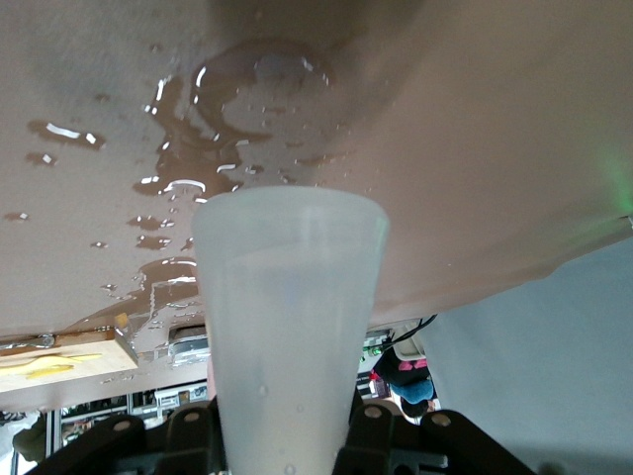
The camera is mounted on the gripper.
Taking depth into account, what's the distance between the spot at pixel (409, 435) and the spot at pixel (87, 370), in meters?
The straight-line distance between the spot at pixel (409, 435) and the spot at pixel (87, 370) is 0.700 m.
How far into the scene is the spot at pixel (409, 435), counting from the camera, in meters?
From where the picture was taken, the spot at pixel (409, 435) is about 0.110 m away.
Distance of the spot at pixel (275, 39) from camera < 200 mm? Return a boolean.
true
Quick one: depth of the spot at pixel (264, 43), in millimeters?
Relative to the camera, the spot at pixel (264, 43) sits at a depth of 134 mm.
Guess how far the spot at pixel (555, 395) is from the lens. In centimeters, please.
The distance between the lens and the spot at pixel (555, 395) is 141.2 cm.
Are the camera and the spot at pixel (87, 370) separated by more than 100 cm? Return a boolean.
false
